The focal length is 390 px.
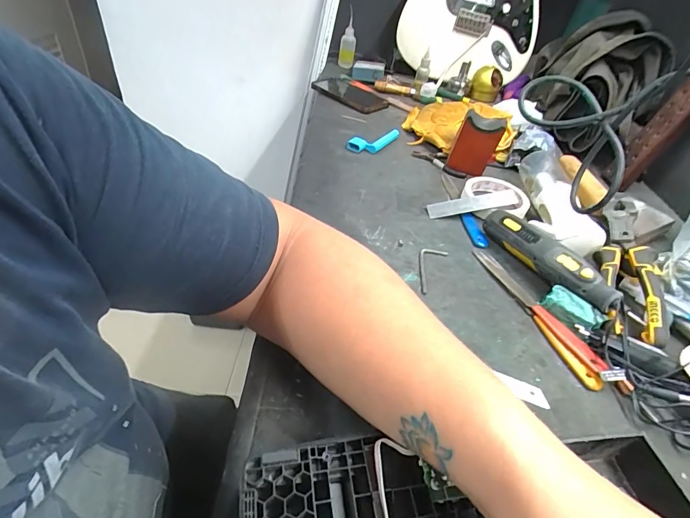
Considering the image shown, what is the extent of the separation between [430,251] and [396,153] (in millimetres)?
262

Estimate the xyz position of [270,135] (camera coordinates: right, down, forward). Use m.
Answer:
(-0.220, -0.363, 1.145)

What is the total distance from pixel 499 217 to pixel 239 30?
2.977 feet

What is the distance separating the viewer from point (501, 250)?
0.48 m

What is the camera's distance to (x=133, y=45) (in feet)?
3.59

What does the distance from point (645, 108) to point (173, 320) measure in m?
1.31

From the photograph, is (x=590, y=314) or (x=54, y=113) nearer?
(x=54, y=113)

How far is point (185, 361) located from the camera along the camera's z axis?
4.076 ft

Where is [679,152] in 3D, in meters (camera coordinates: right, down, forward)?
(0.525, -0.168, 0.610)

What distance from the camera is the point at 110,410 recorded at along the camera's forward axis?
0.27m

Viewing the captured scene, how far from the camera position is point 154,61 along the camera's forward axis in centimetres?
112.9

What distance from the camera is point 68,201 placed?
0.20 meters

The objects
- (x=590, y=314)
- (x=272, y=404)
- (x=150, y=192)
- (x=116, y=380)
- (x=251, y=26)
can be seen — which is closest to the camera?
(x=150, y=192)

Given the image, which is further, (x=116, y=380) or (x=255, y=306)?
(x=255, y=306)

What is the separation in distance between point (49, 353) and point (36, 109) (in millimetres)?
122

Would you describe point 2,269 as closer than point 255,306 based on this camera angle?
Yes

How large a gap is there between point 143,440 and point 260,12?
101.4 centimetres

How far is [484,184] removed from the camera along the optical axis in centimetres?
58.9

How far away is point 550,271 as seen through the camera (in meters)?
0.43

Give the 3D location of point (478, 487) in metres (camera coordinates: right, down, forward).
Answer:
(0.063, 0.107, 0.182)

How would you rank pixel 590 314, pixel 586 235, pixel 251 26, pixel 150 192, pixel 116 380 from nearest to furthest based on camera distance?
pixel 150 192, pixel 116 380, pixel 590 314, pixel 586 235, pixel 251 26

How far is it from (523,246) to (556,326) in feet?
0.34

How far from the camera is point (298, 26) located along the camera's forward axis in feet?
3.08
